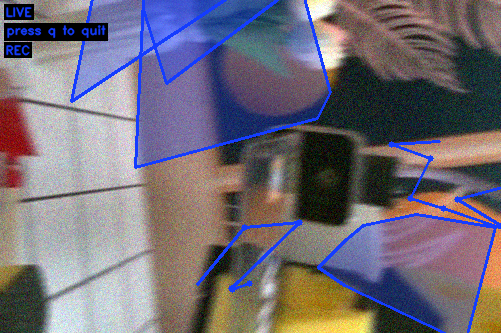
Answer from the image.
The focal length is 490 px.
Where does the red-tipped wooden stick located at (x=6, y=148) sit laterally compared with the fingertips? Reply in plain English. Maybe 16.9 cm to the left.
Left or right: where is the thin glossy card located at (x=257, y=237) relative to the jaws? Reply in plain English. Confirmed: right.
